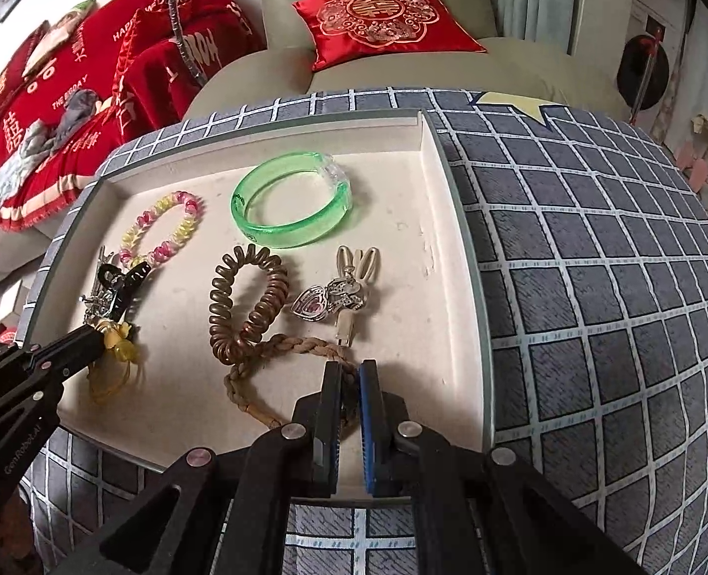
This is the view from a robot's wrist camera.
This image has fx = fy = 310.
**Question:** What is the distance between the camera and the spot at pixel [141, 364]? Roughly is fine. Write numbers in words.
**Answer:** Fourteen centimetres.

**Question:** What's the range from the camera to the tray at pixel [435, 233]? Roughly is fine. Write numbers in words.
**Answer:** Sixteen centimetres.

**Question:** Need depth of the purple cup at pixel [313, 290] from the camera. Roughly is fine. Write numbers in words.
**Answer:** No purple cup visible.

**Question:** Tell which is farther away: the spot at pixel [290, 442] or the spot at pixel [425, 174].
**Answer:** The spot at pixel [425, 174].

